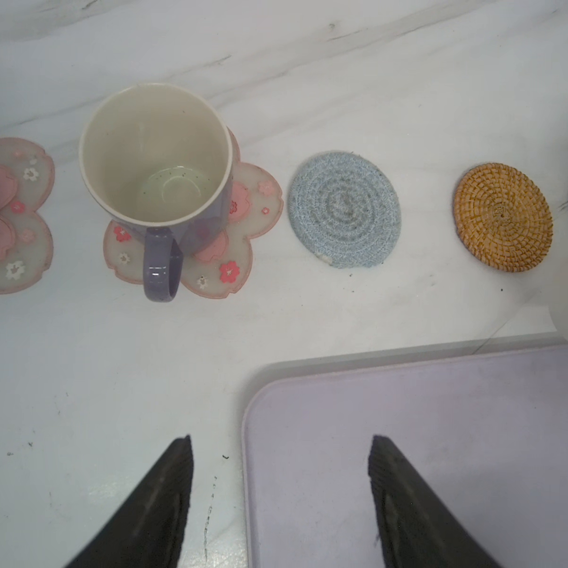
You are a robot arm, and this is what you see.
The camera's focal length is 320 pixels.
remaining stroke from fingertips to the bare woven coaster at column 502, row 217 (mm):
247
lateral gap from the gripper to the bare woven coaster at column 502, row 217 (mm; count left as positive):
-220
